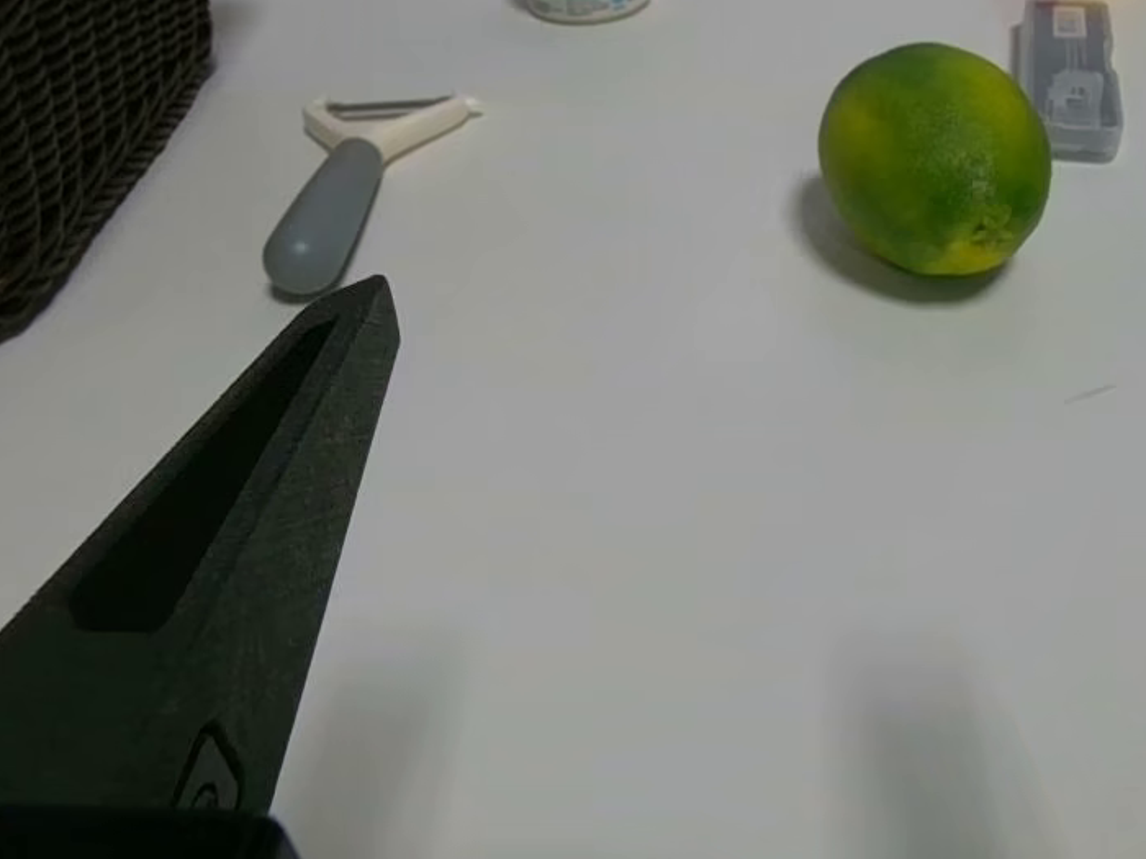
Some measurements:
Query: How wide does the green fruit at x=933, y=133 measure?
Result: 6.7 cm
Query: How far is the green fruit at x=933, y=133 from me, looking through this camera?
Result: 29.6 cm
